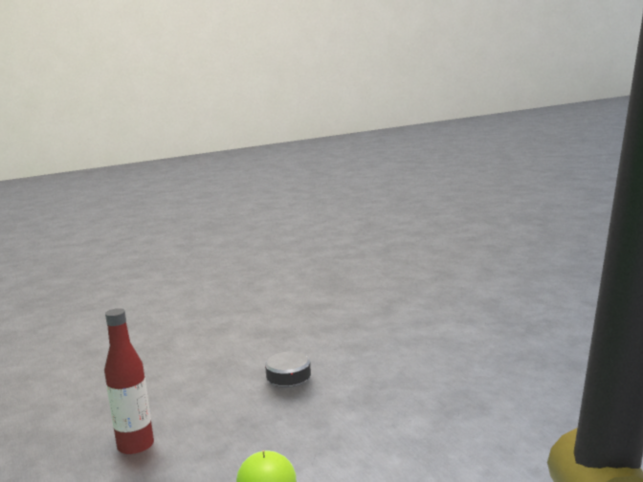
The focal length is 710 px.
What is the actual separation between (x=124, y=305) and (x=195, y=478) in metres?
0.795

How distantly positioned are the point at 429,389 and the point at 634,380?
1.928 ft

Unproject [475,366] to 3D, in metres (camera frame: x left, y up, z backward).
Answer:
(-0.287, -0.236, -1.335)

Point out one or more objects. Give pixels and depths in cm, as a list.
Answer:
- can (288,369): 129.0 cm
- bottle (126,388): 108.5 cm

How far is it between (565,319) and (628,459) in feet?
2.688

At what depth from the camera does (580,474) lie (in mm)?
744

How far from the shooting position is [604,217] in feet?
7.371

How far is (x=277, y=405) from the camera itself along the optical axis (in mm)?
1239

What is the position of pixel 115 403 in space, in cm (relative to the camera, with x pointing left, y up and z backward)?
(32.1, -25.2, -109.3)

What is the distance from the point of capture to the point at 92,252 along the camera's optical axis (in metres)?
2.220

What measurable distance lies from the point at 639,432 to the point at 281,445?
0.567 metres

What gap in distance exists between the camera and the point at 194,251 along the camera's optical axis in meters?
2.161

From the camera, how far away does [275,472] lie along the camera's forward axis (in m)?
0.935

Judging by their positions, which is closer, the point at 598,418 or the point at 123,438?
the point at 598,418

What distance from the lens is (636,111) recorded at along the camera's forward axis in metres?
0.651

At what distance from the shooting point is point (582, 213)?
2.305 meters
